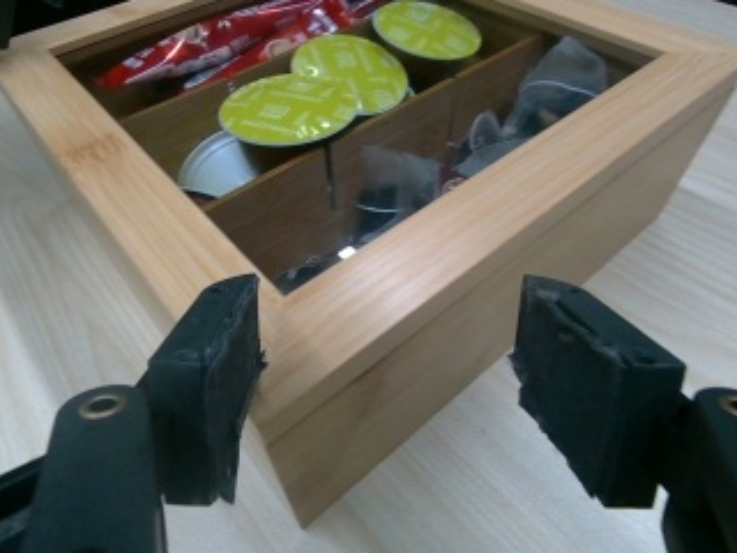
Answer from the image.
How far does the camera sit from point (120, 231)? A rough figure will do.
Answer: Around 5in.
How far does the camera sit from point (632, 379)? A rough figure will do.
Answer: Around 3in.
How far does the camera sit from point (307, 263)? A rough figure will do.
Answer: Around 8in.
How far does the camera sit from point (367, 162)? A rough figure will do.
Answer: Around 8in.
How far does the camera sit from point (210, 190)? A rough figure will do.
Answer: Around 8in.
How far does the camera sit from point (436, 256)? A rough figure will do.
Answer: Around 5in.
